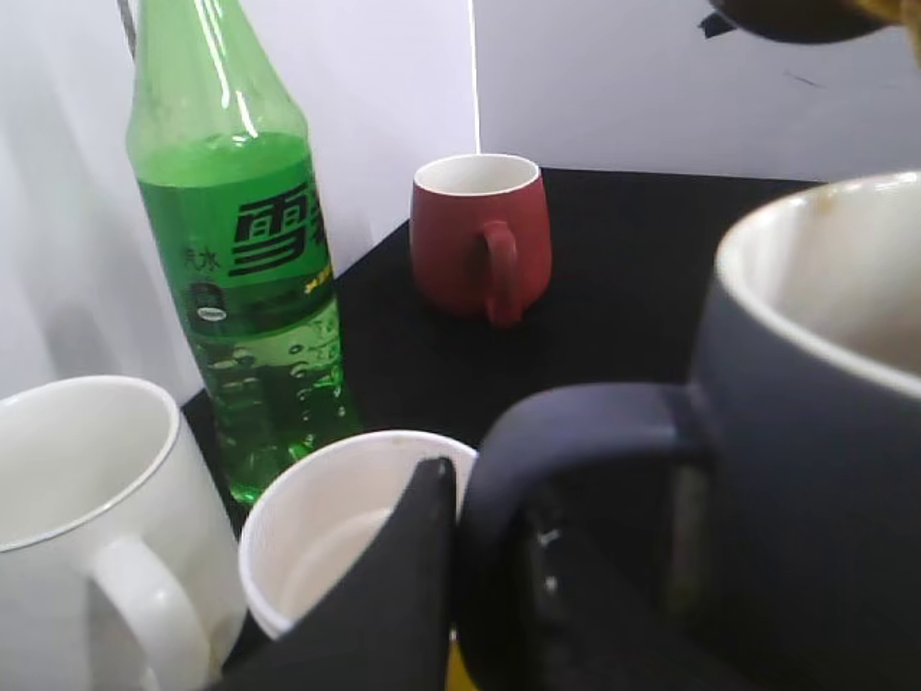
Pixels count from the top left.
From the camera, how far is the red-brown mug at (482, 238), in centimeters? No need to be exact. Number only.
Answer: 41
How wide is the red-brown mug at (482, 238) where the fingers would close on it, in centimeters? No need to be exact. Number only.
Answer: 9
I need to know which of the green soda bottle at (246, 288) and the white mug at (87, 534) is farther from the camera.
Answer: green soda bottle
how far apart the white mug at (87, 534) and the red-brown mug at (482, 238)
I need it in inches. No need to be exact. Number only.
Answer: 10
